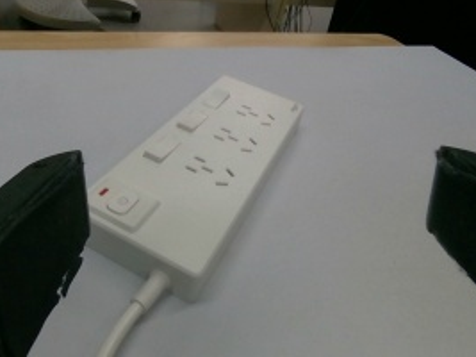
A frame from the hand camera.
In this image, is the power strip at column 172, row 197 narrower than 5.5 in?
Yep

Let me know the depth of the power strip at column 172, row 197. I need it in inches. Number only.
9.4

